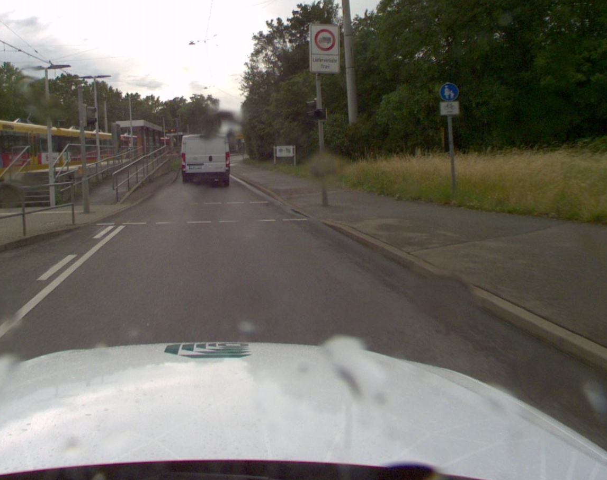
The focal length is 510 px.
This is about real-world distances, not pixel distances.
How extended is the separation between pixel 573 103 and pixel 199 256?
71.4 feet

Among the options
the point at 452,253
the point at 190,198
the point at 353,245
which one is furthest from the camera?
the point at 190,198

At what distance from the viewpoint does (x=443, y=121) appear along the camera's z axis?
26.5 metres

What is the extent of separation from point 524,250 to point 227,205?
827cm

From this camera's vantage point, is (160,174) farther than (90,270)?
Yes

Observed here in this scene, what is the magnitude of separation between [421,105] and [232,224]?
654 inches

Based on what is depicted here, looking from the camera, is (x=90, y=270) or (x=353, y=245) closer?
(x=90, y=270)

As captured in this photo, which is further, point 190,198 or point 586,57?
point 586,57

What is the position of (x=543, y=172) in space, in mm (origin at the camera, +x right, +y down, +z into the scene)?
(4933, -1513, 12083)

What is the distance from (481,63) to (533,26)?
5179mm

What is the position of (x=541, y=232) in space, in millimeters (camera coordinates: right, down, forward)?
(3370, -182, 8526)

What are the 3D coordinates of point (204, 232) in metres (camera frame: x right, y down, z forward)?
(-1.80, -0.11, 9.13)

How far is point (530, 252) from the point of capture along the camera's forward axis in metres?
6.96

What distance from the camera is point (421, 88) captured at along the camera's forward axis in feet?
79.6

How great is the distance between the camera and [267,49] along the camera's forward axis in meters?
41.2

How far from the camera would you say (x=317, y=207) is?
41.7 ft

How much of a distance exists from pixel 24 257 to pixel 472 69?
22.5 meters

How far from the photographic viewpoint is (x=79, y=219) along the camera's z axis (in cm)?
1062

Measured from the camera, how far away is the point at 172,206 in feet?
43.6

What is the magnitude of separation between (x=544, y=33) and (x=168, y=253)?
70.8 feet

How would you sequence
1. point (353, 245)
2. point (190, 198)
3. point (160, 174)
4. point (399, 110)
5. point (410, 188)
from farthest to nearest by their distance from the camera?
point (160, 174)
point (399, 110)
point (190, 198)
point (410, 188)
point (353, 245)

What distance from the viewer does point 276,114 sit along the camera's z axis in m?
34.8

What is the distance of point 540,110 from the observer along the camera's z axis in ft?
78.5
